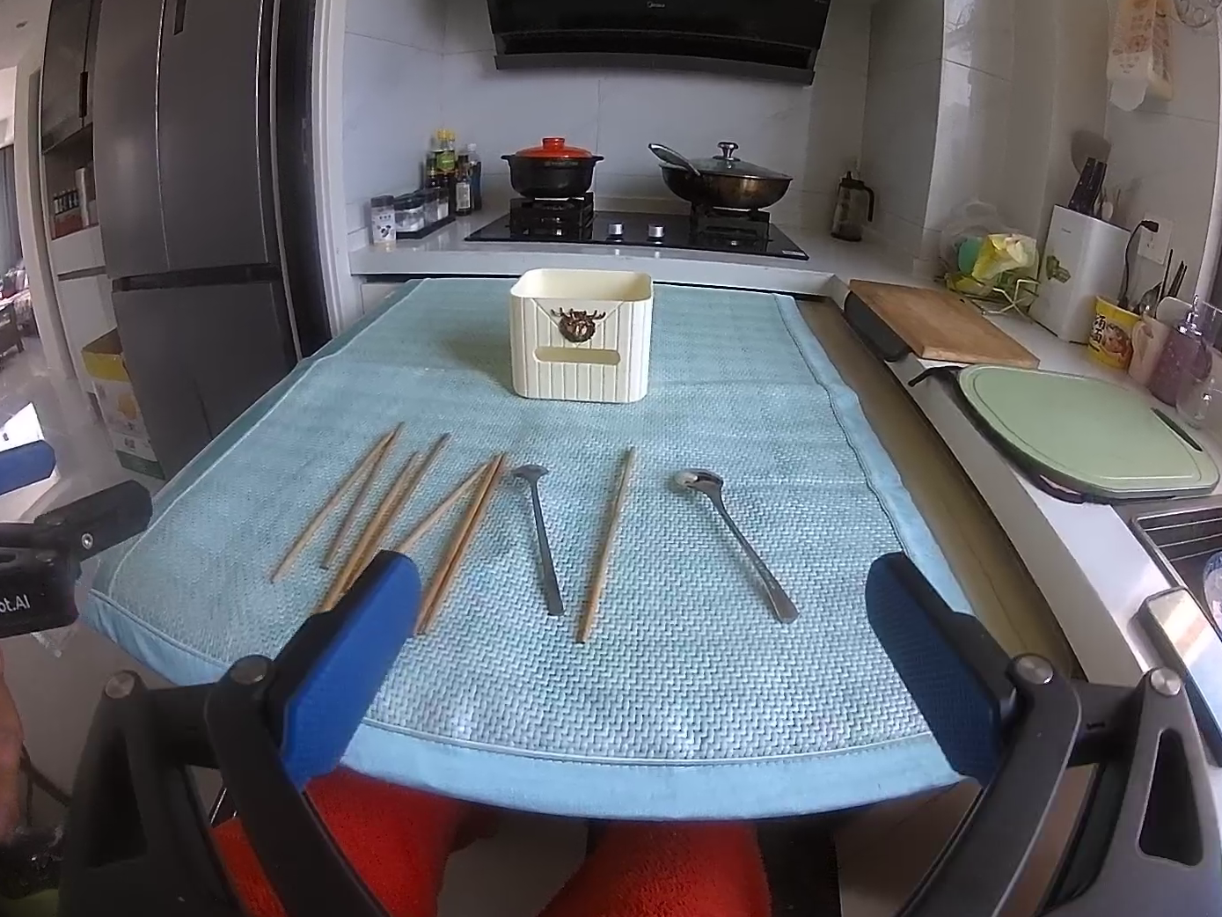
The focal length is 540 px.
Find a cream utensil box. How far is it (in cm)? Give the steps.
Location: (578, 322)
Opposite edges: (511, 333), (650, 337)
Size in pixels = √((650 - 511)² + (337 - 333)²) = 139 px
Physical size ≈ 15.5 cm
Depth = focal length × physical size / size in pixels = 540 × 15.5 / 139 = 60.2 cm
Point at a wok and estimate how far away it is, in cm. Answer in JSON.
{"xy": [720, 183], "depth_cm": 111.9}
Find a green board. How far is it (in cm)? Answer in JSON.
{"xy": [1096, 437], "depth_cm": 45.2}
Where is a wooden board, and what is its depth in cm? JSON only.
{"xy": [935, 322], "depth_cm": 72.5}
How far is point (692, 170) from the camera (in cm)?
107.9
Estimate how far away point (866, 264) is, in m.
1.114
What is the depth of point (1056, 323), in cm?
81.0
